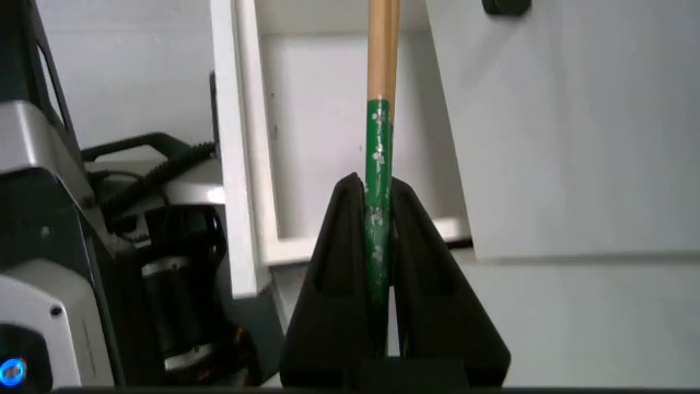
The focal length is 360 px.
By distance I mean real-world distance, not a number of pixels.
How far do you reckon the spot at (x=288, y=259) is from the spot at (x=240, y=127)? Write numbers in words.
One hundred twenty-five millimetres
Which is closer to the camera if you compare the spot at (x=240, y=127) and the spot at (x=550, y=165)?
The spot at (x=550, y=165)
What distance is the spot at (x=291, y=136) from the camera at? Write numbers in words.
Four hundred eighty-three millimetres
distance camera the spot at (x=685, y=170)
Write numbers in words.
One hundred twenty millimetres
Give the depth of the spot at (x=202, y=91) relative to the camera. Write numbers in words.
Eight hundred thirty-five millimetres
The spot at (x=685, y=170) and the spot at (x=550, y=165): distance? Write numbers in words.
Sixty-three millimetres
The spot at (x=291, y=136) is how far from the spot at (x=315, y=215)? Write numbers in words.
One hundred thirteen millimetres
